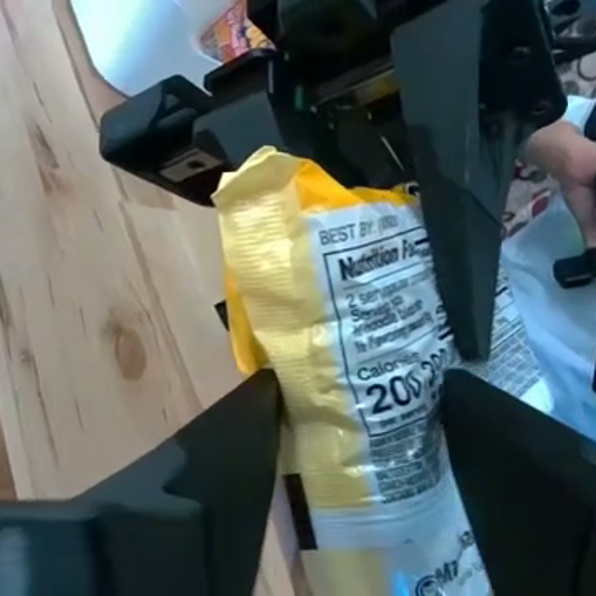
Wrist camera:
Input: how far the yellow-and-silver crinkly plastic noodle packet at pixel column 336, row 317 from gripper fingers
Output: 1 inch
